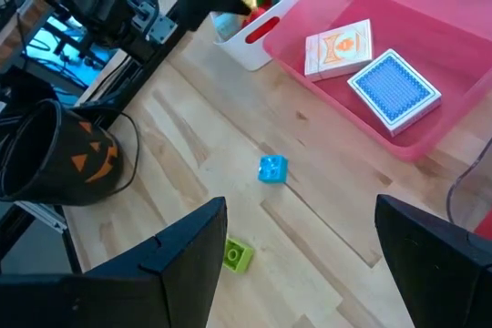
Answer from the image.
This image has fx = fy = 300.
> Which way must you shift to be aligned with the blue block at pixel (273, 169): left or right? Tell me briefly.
Going by the photo, left.
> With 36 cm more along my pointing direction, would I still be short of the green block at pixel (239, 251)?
no
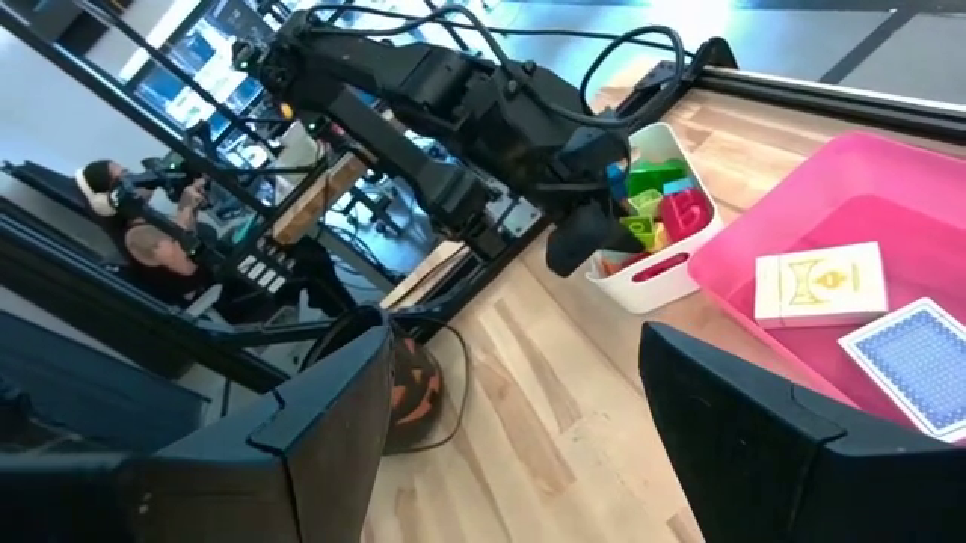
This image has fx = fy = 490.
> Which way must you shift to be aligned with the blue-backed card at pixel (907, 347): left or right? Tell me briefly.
Going by the photo, right.
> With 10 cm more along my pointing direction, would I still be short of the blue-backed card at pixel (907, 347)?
yes
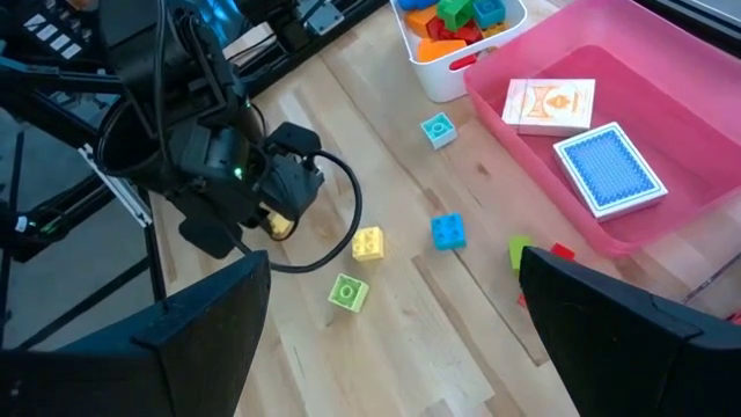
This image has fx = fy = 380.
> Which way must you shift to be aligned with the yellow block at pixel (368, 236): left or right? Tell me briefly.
Going by the photo, left.
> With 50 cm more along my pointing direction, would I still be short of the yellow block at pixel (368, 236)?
no
